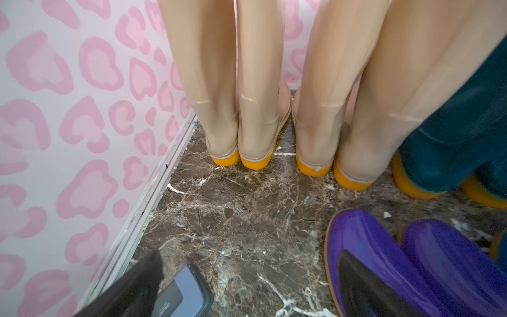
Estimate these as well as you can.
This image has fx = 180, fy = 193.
Operator: Is the dark teal rain boot at pixel x=432, y=171 less than 200 mm from where the fingers end?
(A) Yes (B) No
Robot: (B) No
Operator: What's the approach distance from the fingertips to the toppled purple rubber boot at pixel x=444, y=270?
(A) 87 mm (B) 52 mm
Robot: (B) 52 mm
Operator: Left/right offset of the toppled purple rubber boot at pixel x=444, y=270 with respect to the end effector?
(A) left: 204 mm (B) right: 204 mm
Robot: (B) right: 204 mm
